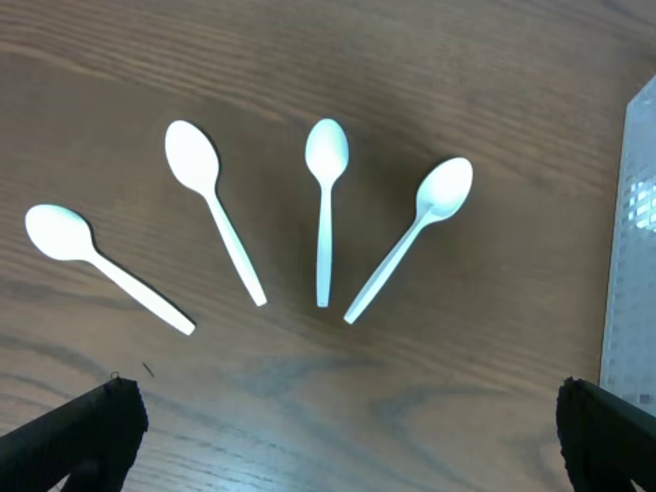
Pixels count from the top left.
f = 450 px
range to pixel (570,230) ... 38 cm
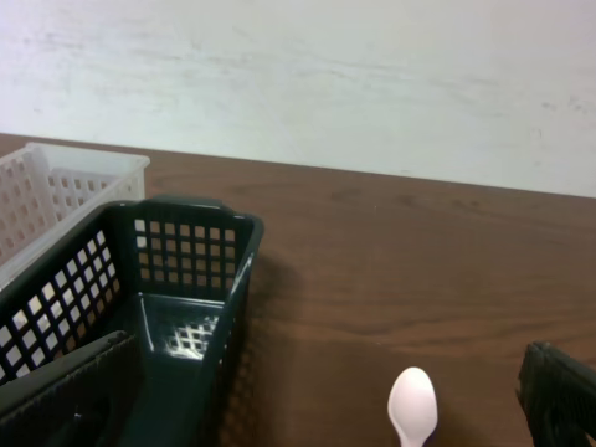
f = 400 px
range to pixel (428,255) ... 43 cm
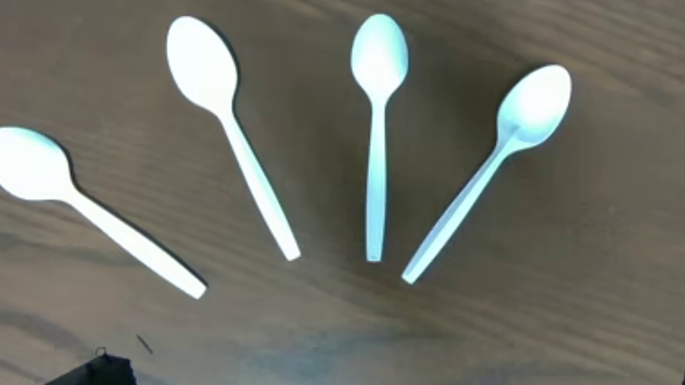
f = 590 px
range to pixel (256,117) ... 38 cm
